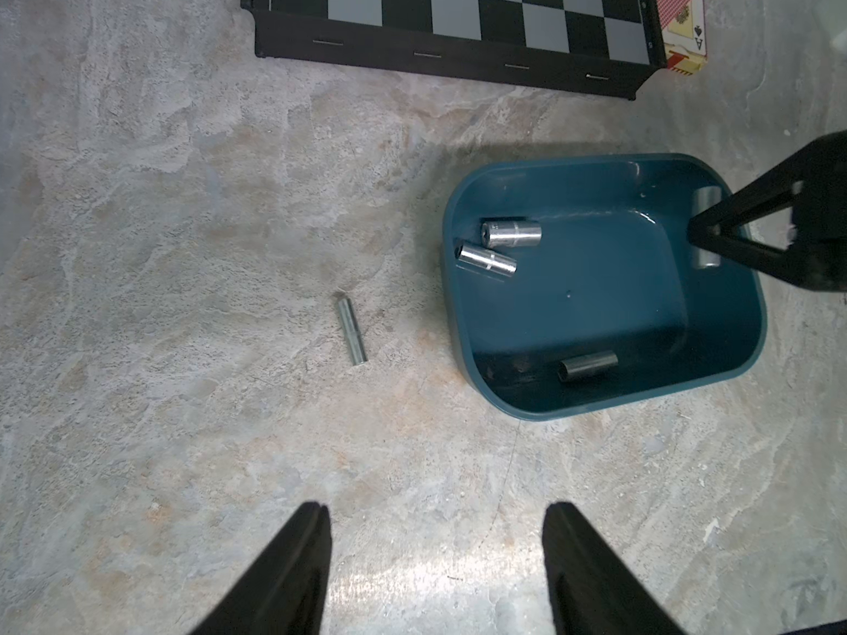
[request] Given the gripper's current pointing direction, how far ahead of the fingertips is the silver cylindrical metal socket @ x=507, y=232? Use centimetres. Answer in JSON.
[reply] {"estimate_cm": 23.0}
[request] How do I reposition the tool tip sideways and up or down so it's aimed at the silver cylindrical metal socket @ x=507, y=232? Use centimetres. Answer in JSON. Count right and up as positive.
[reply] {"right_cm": 5.6, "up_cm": 0.7}
